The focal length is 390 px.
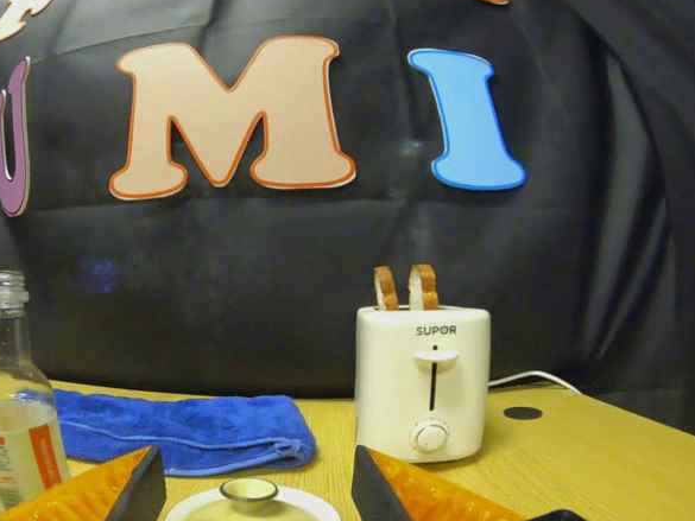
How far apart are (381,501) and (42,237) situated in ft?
2.221

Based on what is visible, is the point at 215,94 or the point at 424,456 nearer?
the point at 424,456

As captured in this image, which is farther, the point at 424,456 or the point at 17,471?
the point at 424,456

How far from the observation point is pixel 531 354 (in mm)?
583

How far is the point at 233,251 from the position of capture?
54.5 centimetres

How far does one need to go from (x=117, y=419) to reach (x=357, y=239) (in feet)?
1.429

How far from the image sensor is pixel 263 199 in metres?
0.548

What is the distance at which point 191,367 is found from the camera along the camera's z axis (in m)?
0.553

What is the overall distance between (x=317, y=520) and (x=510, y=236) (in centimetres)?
54.8

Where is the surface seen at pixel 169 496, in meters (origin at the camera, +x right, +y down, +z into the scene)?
(-0.142, 0.230, 0.236)

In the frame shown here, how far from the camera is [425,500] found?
3.86 inches

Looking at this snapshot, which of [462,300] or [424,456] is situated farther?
[462,300]

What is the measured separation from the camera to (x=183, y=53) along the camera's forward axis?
1.696 feet

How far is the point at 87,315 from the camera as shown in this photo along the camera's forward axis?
518 mm

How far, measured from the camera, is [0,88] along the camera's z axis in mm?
479

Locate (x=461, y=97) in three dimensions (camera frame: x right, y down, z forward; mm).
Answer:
(215, -324, 595)

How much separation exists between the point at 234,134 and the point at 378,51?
319mm

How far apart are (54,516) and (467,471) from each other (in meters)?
0.360

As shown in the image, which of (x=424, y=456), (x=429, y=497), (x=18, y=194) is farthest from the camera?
(x=18, y=194)

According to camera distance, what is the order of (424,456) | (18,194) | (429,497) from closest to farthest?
1. (429,497)
2. (424,456)
3. (18,194)

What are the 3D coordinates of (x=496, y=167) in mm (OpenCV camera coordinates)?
(254, -177, 586)

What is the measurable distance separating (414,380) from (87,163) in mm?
609

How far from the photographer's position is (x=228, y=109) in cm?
53.2
